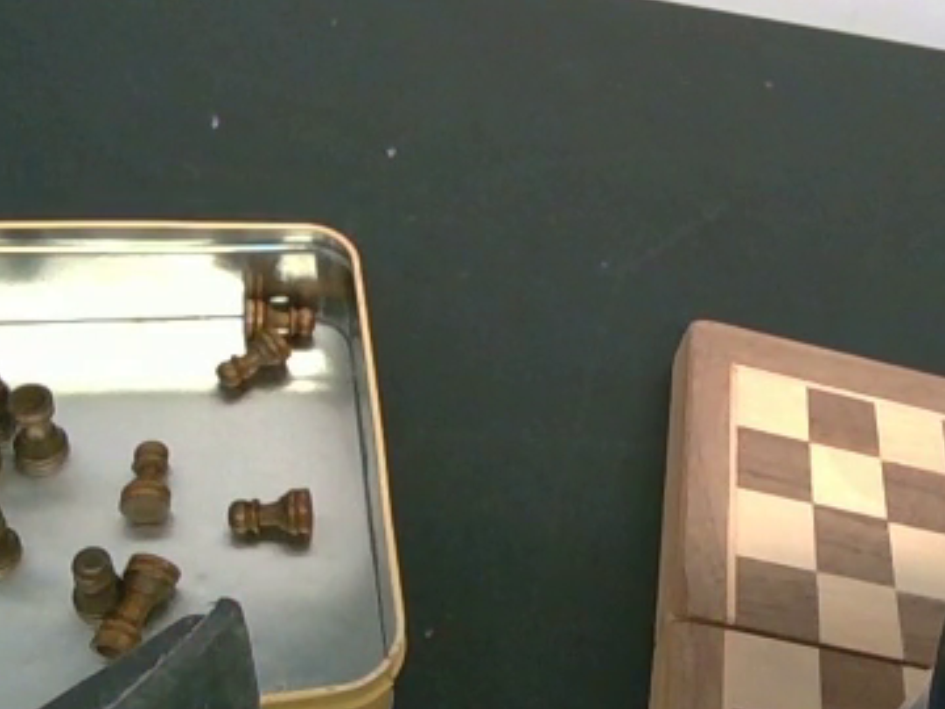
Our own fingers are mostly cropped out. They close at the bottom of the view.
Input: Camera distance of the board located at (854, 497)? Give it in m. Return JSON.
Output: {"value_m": 0.399}
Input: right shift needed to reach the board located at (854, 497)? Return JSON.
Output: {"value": true}
